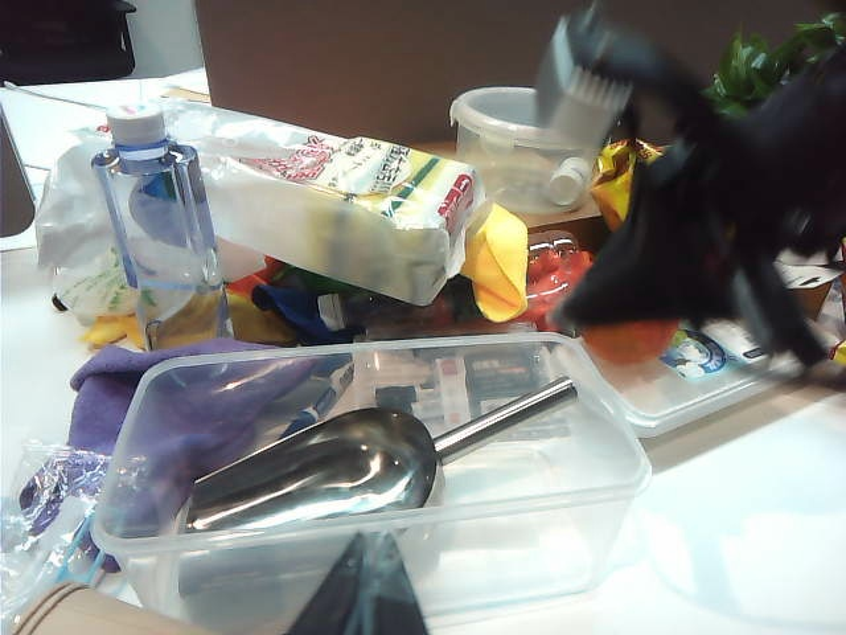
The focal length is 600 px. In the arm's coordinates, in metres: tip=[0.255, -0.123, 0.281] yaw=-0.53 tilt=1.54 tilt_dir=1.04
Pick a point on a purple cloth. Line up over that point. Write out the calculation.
Purple cloth: pixel (103, 408)
Spot straight below the gripper: below the picture
Offset right in the picture ≈ -0.211 m
Offset up in the picture ≈ 0.254 m
Picture right, in the arm's axes = (cos(yaw), sin(yaw)) = (cos(-0.53), sin(-0.53)) = (0.863, -0.506)
Picture up, in the arm's axes = (-sin(yaw), cos(yaw)) = (0.506, 0.863)
Move = offset right × picture right + offset up × picture up = -0.211 × (0.863, -0.506) + 0.254 × (0.506, 0.863) = (-0.054, 0.326) m
New position = tip + move = (0.255, -0.123) + (-0.054, 0.326) = (0.201, 0.203) m
Length of the move = √((-0.054)² + 0.326²) = 0.330 m
Lined up to begin with (within 0.02 m)? 0.330 ≥ 0.02, so no
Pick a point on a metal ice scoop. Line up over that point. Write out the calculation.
Metal ice scoop: pixel (332, 463)
Spot straight below the gripper: below the picture
Offset right in the picture ≈ -0.053 m
Offset up in the picture ≈ 0.229 m
Picture right, in the arm's axes = (cos(yaw), sin(yaw)) = (cos(-0.53), sin(-0.53)) = (0.863, -0.506)
Picture up, in the arm's axes = (-sin(yaw), cos(yaw)) = (0.506, 0.863)
Move = offset right × picture right + offset up × picture up = -0.053 × (0.863, -0.506) + 0.229 × (0.506, 0.863) = (0.070, 0.224) m
New position = tip + move = (0.255, -0.123) + (0.070, 0.224) = (0.325, 0.101) m
Length of the move = √(0.070² + 0.224²) = 0.235 m
Lined up to begin with (within 0.02 m)? 0.235 ≥ 0.02, so no
